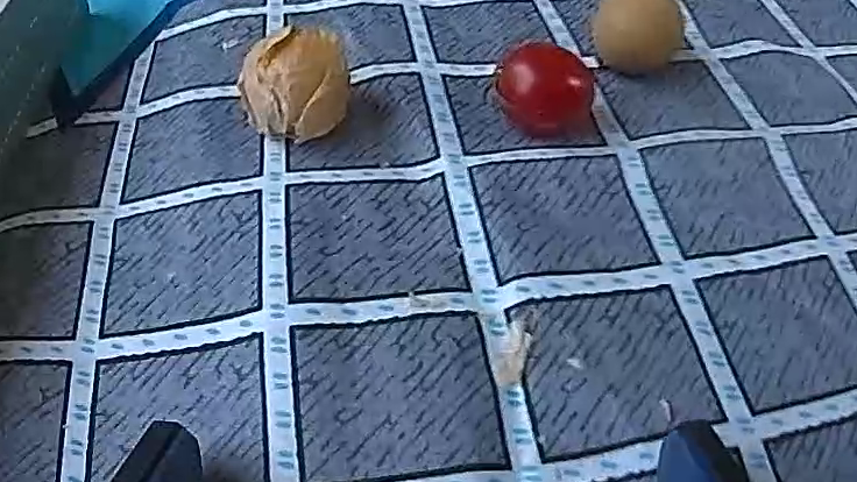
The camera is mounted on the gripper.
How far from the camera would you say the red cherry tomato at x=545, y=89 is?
Roughly 16.6 cm.
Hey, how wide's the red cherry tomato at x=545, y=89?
Probably around 2.4 cm.
